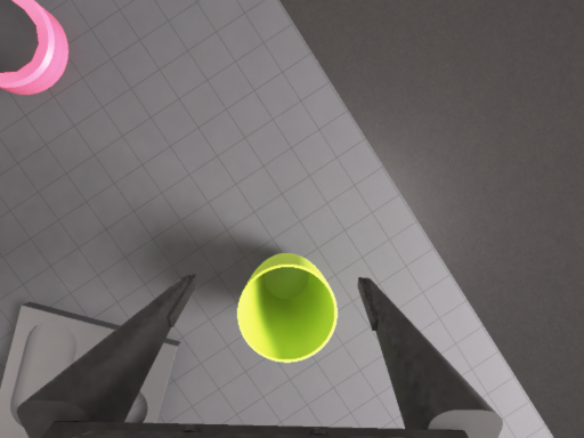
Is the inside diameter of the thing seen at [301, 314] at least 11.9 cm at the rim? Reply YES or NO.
NO.

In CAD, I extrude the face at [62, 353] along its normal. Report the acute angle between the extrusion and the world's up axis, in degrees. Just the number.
0

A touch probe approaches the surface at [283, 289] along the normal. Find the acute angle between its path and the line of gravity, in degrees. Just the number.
0

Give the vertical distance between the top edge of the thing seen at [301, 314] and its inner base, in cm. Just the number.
9.8

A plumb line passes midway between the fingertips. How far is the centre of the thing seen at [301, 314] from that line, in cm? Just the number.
3.3

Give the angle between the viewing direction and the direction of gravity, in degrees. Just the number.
3

